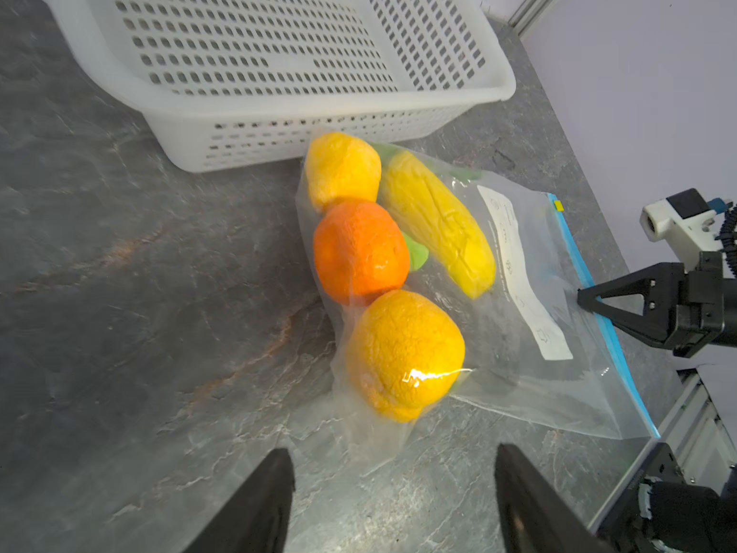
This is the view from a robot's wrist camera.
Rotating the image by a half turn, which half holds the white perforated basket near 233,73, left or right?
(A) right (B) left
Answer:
(A) right
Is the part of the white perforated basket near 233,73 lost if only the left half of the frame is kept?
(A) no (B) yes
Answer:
(A) no
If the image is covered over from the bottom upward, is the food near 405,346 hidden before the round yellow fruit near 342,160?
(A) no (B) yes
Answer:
(B) yes
